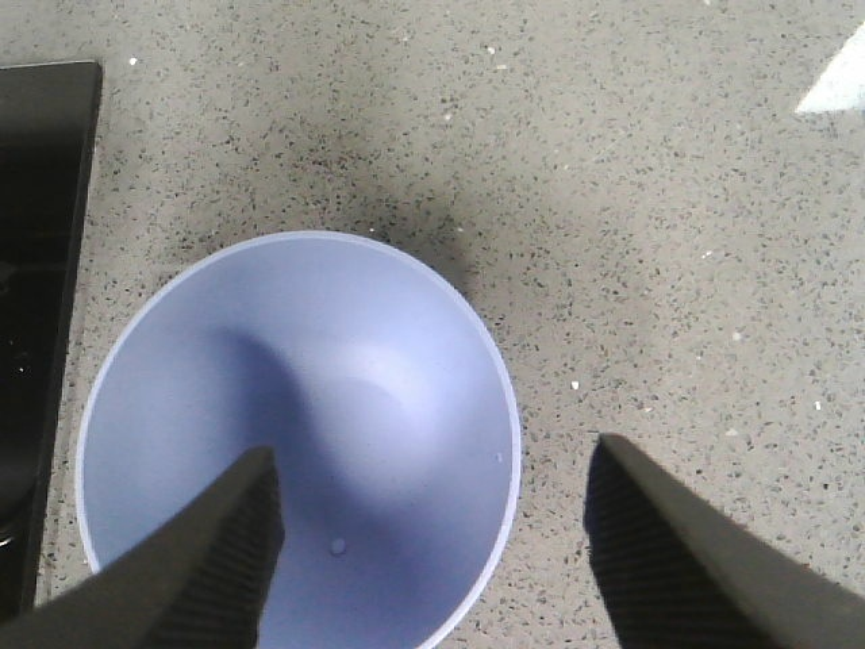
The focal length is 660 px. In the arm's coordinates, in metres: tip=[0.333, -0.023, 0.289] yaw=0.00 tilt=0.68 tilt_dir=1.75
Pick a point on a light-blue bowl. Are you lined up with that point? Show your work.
Light-blue bowl: at (322, 348)
Where the gripper would land if it went straight down: (486, 501)
Gap right in the image ≈ -0.074 m
Gap up in the image ≈ 0.069 m
Image right, in the arm's axes = (cos(yaw), sin(yaw)) = (cos(0.00), sin(0.00)) = (1.000, 0.000)
Image up, in the arm's axes = (-sin(yaw), cos(yaw)) = (0.000, 1.000)
Move = gap right * image right + gap up * image up = -0.074 * (1.000, 0.000) + 0.069 * (0.000, 1.000) = (-0.074, 0.069) m
Target = tip + move = (0.333, -0.023) + (-0.074, 0.069) = (0.259, 0.046) m
Distance to move = sqrt((-0.074)^2 + 0.069^2) = 0.101 m
Lined up (within 0.02 m)? 0.101 >= 0.02, so no
